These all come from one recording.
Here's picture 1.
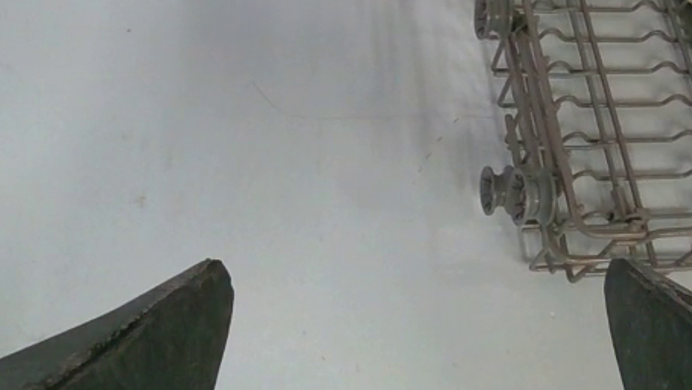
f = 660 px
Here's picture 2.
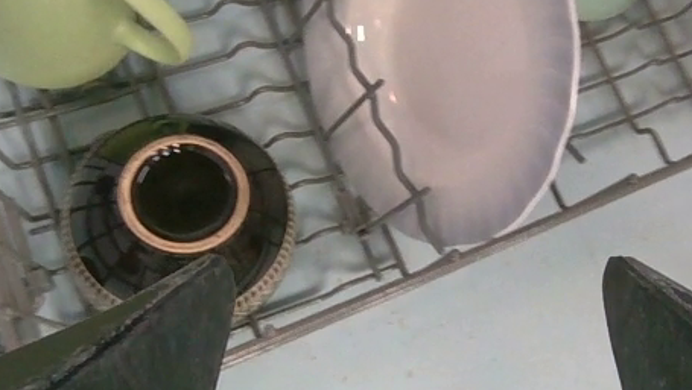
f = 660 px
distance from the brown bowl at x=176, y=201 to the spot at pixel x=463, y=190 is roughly 12.6 centimeters
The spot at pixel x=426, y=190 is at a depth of 30.7 centimeters.
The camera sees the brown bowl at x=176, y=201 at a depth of 28.8 centimeters.
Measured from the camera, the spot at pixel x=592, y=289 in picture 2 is 38.6 centimeters away.
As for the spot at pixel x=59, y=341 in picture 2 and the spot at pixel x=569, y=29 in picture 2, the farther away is the spot at pixel x=569, y=29 in picture 2.
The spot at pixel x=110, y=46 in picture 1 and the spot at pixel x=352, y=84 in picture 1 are 16.4 centimeters apart.
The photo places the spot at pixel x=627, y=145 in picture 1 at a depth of 43.5 centimeters.
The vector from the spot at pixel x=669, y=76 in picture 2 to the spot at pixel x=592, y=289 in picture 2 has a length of 16.7 centimeters.
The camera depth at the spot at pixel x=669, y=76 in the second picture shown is 43.3 centimeters.
